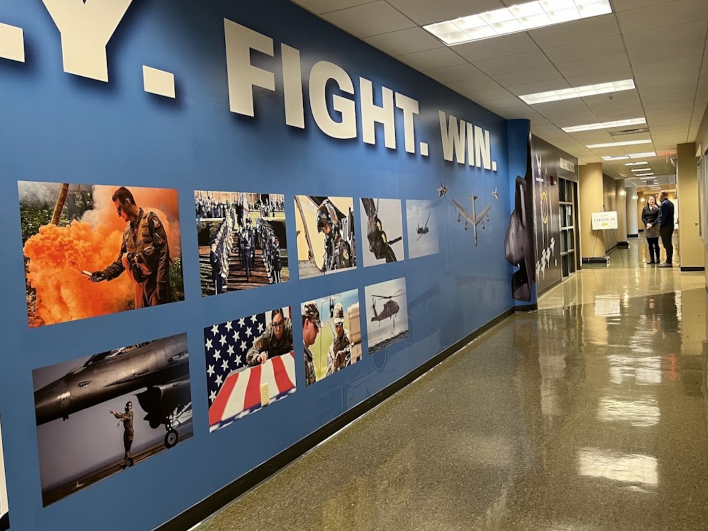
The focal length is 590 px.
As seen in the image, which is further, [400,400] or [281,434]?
[400,400]

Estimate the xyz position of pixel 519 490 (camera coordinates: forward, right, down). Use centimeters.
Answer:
(317, 89, 121)

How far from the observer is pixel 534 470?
341 centimetres

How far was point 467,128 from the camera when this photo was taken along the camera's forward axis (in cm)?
713

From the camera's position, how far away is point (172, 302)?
288cm

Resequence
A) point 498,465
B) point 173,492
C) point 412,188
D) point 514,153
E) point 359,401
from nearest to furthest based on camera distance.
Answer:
point 173,492, point 498,465, point 359,401, point 412,188, point 514,153

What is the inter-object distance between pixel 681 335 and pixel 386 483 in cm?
491

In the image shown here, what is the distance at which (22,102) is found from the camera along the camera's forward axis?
2.23m

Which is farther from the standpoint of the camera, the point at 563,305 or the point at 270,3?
the point at 563,305

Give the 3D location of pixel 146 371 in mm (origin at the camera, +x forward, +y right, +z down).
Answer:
(2747, -969, 494)

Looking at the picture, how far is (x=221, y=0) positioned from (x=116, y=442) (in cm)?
236

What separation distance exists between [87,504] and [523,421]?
291 cm

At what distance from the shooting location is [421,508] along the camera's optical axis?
120 inches

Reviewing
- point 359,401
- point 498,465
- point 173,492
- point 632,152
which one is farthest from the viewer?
point 632,152

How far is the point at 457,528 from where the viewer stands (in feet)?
9.27

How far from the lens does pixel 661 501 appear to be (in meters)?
2.97

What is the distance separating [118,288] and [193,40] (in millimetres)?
1347

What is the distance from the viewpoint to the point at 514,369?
223 inches

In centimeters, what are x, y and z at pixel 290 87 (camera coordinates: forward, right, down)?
(373, -41, -114)

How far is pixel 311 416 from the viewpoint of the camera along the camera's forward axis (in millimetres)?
3938

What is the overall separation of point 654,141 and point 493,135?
18.6 feet

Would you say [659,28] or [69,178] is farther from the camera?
[659,28]

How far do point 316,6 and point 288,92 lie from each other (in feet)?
2.36
